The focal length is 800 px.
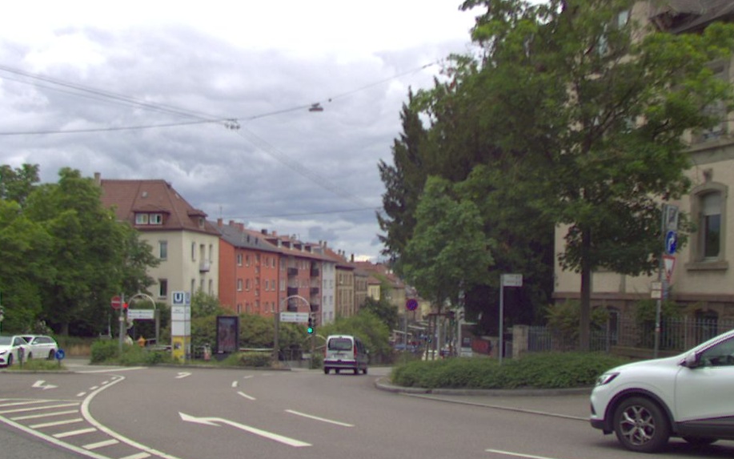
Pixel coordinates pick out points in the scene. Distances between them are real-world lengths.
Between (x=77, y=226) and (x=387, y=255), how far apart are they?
27396 millimetres

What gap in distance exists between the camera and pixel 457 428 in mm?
13117

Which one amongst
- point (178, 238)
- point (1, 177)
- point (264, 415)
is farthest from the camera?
point (178, 238)

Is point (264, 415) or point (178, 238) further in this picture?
point (178, 238)

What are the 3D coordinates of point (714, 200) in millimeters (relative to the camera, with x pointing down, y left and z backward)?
(-792, -10578, -25670)

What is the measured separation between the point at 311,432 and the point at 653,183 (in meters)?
11.6

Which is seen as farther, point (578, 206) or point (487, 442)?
point (578, 206)

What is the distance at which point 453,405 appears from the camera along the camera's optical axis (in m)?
19.4

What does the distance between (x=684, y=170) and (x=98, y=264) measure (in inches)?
1747

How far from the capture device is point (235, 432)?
38.4 ft

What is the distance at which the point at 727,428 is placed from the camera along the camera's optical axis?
9.10 metres

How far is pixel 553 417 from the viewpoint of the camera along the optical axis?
628 inches

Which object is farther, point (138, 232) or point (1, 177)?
point (138, 232)

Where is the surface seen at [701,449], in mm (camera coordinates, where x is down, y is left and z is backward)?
(2507, -3887, -9489)

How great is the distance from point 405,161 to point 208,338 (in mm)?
17536

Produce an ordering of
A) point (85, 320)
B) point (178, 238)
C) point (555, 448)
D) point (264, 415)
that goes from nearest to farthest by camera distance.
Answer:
point (555, 448)
point (264, 415)
point (85, 320)
point (178, 238)

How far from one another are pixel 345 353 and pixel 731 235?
1703 centimetres

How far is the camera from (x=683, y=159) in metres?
21.4

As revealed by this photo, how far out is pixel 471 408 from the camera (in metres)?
18.6

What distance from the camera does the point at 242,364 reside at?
126ft

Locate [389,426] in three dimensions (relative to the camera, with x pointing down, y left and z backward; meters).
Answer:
(3.19, -0.36, -13.17)

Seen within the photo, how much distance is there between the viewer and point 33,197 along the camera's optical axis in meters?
65.9

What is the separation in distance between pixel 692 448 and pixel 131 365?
33.0m
